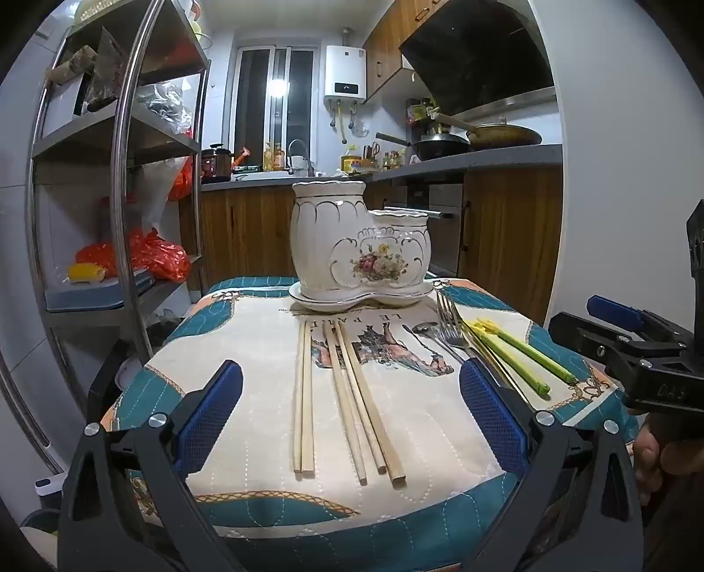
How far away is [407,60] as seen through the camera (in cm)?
122.4

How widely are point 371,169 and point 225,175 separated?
108.2 cm

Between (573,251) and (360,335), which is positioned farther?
(573,251)

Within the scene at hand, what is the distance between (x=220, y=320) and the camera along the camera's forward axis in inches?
11.50

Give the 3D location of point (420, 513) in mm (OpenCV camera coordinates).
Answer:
(35, 108, 93)

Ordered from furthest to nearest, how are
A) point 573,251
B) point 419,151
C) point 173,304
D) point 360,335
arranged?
point 173,304
point 419,151
point 573,251
point 360,335

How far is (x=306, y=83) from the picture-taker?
1950mm

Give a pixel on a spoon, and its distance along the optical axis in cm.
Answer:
[424,329], 28.3 cm

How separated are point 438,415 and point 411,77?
194.5cm

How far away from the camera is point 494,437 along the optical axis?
0.235ft

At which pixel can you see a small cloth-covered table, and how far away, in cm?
(247,352), 23.2 cm

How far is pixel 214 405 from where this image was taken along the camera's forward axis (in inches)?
3.21

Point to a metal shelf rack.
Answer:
[118,175]

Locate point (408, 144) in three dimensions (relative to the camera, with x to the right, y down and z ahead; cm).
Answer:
(30.5, -73.7, 122.7)

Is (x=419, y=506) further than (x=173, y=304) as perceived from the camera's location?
No

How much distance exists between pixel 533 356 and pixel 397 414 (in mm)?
154

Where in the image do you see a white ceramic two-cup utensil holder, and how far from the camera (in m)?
(359,246), 0.291 m

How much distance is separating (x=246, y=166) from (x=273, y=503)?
2431mm

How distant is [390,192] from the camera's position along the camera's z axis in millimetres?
1275

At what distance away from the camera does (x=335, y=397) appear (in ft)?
0.59

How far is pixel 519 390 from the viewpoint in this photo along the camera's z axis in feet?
0.57
